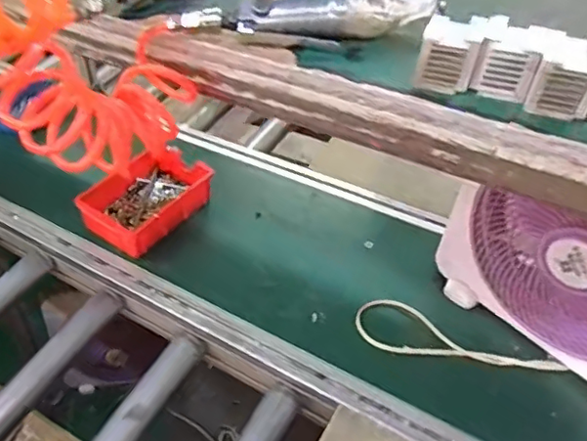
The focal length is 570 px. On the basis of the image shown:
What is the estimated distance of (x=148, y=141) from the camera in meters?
0.549

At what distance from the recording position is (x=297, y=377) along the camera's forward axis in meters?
0.744

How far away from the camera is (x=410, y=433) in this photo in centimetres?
70.0

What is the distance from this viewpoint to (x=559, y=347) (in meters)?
0.749

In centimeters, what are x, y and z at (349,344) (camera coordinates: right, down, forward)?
(6.7, 16.2, 77.5)

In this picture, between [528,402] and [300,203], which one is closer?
[528,402]

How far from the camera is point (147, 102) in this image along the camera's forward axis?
530mm

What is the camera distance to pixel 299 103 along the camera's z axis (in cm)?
51.2

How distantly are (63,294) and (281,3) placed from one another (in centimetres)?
100.2

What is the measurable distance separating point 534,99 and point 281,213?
543 millimetres

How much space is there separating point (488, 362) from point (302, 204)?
364 mm

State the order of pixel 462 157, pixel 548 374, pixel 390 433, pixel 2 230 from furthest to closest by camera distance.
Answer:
pixel 2 230 > pixel 548 374 > pixel 390 433 > pixel 462 157

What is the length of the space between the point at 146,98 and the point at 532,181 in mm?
333

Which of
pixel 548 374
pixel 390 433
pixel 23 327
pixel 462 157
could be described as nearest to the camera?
pixel 462 157

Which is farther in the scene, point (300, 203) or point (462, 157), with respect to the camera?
point (300, 203)

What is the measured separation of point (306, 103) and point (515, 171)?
173 millimetres

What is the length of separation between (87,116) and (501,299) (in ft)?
1.861

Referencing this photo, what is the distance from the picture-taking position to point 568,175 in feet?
1.484

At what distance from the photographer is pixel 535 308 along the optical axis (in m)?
0.746

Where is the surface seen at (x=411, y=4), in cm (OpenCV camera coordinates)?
(9.7, -18.6, 51.8)

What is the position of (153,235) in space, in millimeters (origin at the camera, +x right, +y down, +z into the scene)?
(-216, 22, 852)

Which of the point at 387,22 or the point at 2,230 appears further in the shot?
the point at 2,230

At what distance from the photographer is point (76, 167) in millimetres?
495
